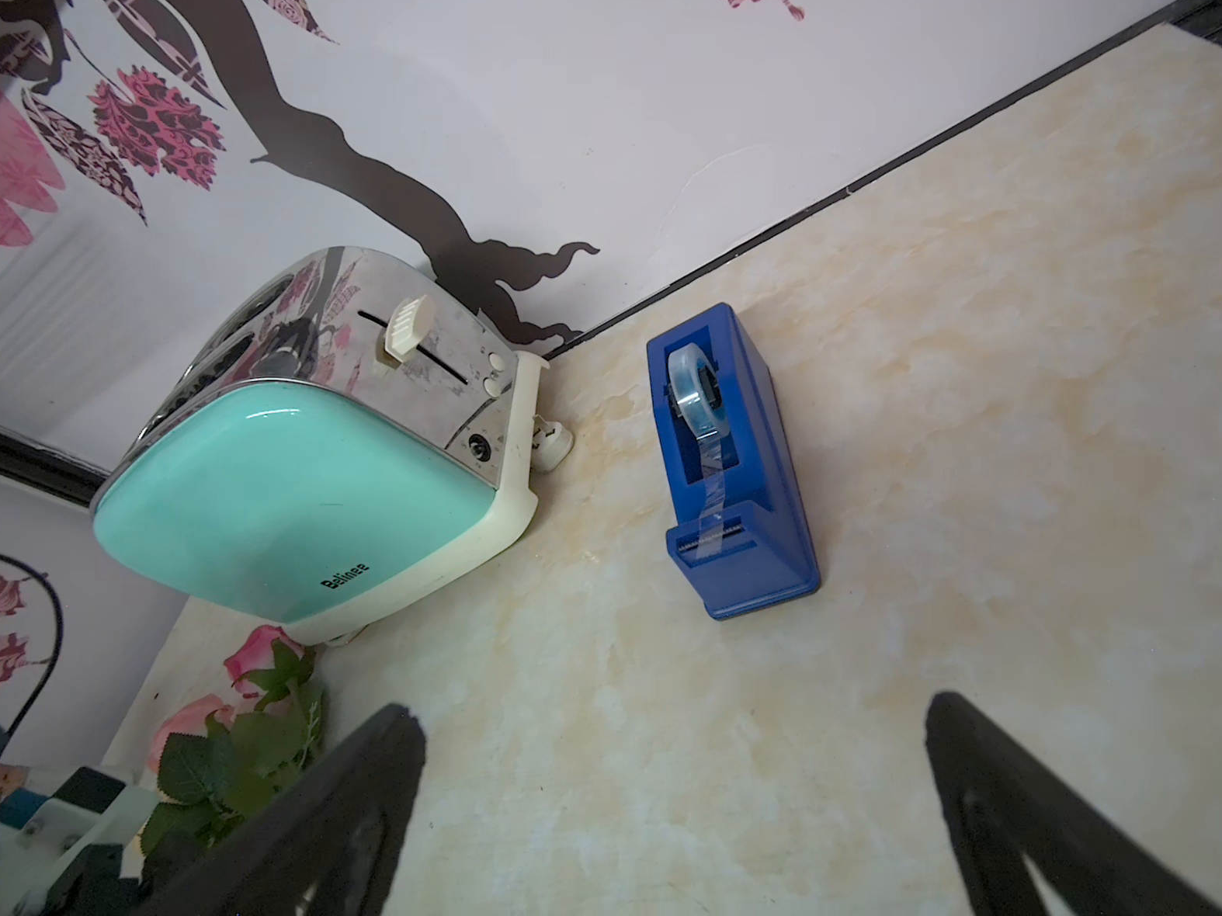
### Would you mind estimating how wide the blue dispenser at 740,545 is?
6.8 cm

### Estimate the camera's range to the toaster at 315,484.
31.3 cm

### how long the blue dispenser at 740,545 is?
15.9 cm

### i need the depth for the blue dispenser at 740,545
23.7 cm

